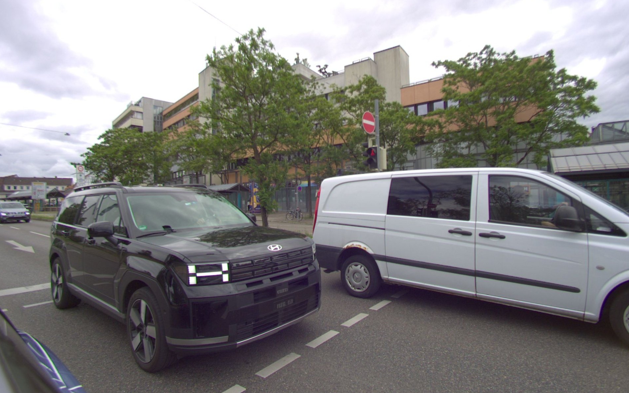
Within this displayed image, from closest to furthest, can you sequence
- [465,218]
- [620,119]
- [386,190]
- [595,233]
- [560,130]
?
1. [595,233]
2. [465,218]
3. [386,190]
4. [560,130]
5. [620,119]

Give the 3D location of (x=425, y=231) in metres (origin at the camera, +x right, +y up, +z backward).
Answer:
(1.47, -0.45, -4.37)

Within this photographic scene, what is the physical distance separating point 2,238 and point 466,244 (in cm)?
1897

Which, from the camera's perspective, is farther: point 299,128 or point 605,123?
point 605,123

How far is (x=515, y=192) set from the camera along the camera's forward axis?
3.83 m

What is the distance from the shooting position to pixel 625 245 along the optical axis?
10.8ft

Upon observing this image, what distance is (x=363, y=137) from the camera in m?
26.6

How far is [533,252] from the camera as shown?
360cm

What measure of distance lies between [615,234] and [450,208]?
77.5 inches

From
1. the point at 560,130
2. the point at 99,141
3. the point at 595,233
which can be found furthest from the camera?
the point at 99,141

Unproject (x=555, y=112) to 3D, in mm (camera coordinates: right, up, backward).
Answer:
(16479, 5601, -22730)

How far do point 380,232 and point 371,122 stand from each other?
5.03 metres

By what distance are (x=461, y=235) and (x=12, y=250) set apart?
44.1 feet

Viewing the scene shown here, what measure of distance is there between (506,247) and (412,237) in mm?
1091

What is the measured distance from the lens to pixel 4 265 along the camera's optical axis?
26.7 ft

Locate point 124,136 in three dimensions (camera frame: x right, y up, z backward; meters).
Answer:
(-29.34, 9.00, -50.39)

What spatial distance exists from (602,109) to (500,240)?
28.4m

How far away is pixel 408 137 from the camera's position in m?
24.0

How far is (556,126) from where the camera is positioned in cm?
2419

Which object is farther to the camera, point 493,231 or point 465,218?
point 465,218

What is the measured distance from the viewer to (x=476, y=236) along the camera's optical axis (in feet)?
13.0

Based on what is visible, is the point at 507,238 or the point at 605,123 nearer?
the point at 507,238

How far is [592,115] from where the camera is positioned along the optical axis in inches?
858
